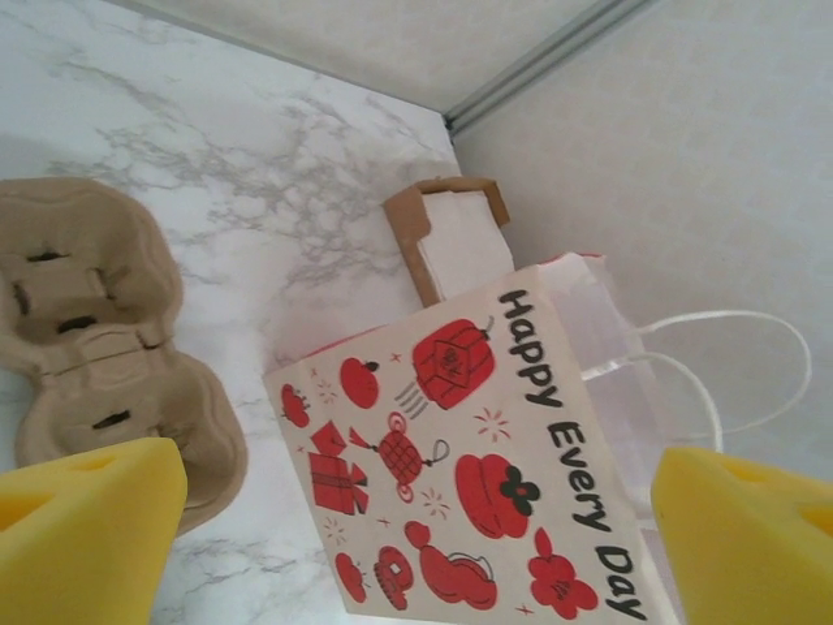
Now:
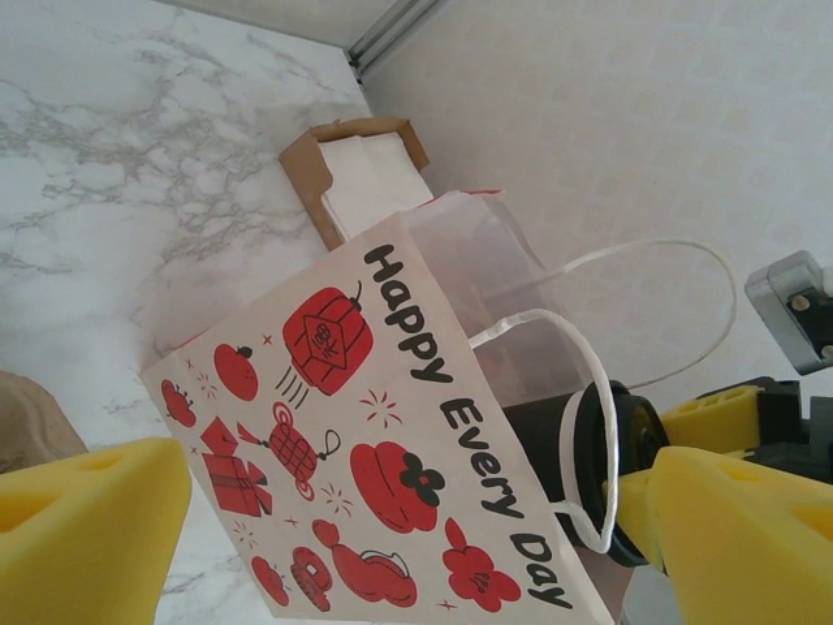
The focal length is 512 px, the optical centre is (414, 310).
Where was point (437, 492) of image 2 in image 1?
[532, 503]
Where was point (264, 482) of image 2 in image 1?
[364, 483]
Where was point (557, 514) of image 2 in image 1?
[643, 530]
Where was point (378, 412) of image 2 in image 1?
[489, 427]
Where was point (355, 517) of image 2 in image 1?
[450, 521]
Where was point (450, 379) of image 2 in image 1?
[560, 404]
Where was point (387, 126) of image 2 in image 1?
[476, 185]
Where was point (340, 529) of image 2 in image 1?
[432, 531]
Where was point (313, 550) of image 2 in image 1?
[400, 549]
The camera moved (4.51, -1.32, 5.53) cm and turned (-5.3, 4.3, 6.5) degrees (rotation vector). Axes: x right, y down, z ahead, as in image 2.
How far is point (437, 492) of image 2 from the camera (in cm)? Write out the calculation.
In image 1: (532, 503)
Lens distortion: small
Corrected for the turn = (532, 503) rotated by (5.3, -4.3, -6.5) degrees = (507, 437)
Parallax in x = 507 - 437 = 70 px
Pixels from centre = 507 - 414 = 93 px
Depth = (focal length × move right - pixels from centre × move ahead) / parallax = (512 × 4.51 - 93 × 5.53) / 70 = (2309.12 - 514.29) / 70 = 1794.83 / 70 = 25.6 cm
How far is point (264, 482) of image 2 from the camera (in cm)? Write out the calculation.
In image 1: (364, 483)
Lens distortion: small
Corrected for the turn = (364, 483) rotated by (5.3, -4.3, -6.5) degrees = (344, 440)
Parallax in x = 344 - 264 = 80 px
Pixels from centre = 344 - 414 = -70 px
Depth = (focal length × move right - pixels from centre × move ahead) / parallax = (512 × 4.51 - (-70) × 5.53) / 80 = (2309.12 - (-387.1)) / 80 = 2696.22 / 80 = 33.7 cm
